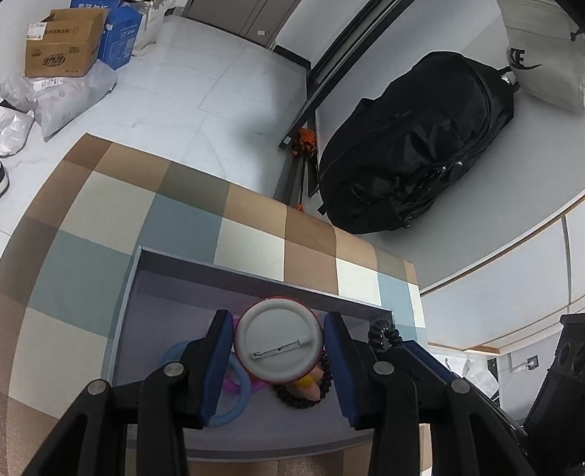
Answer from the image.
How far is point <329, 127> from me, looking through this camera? 1110 mm
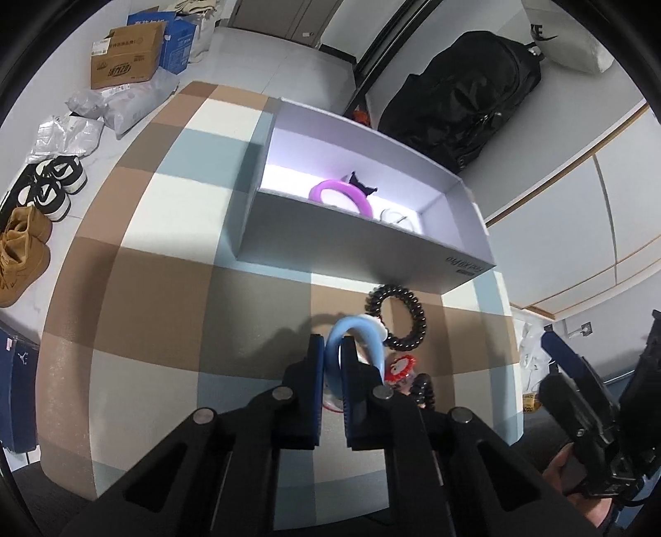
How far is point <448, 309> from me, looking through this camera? 216 mm
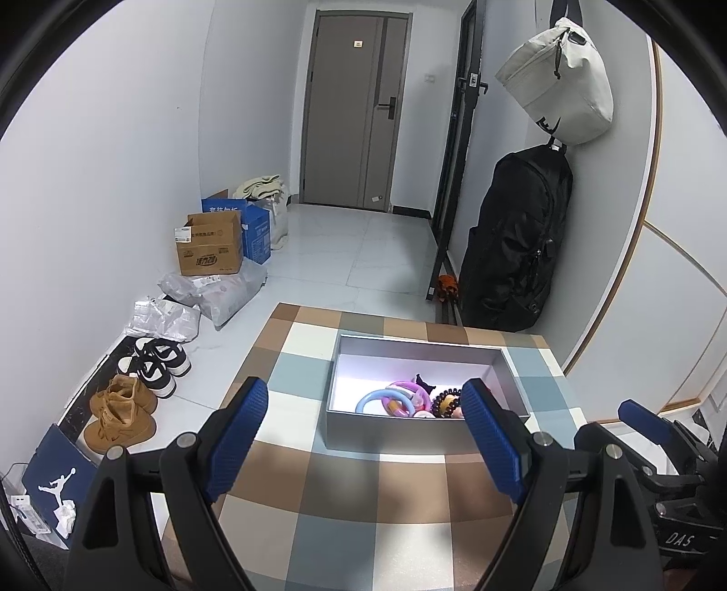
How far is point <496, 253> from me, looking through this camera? 530 mm
